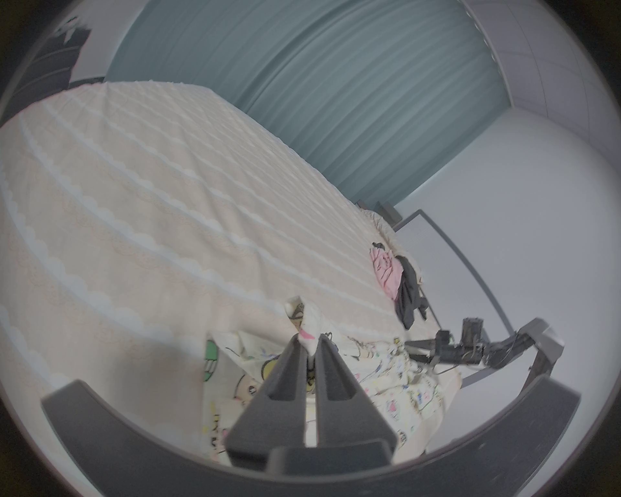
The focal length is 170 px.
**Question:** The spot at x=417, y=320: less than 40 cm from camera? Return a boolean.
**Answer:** false

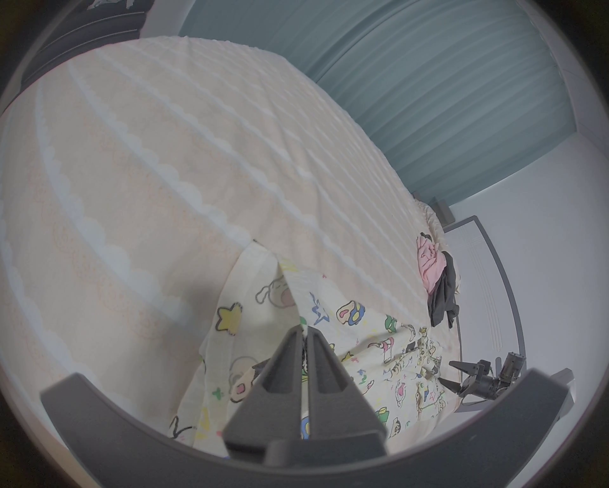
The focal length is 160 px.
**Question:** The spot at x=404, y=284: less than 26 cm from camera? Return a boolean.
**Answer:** false

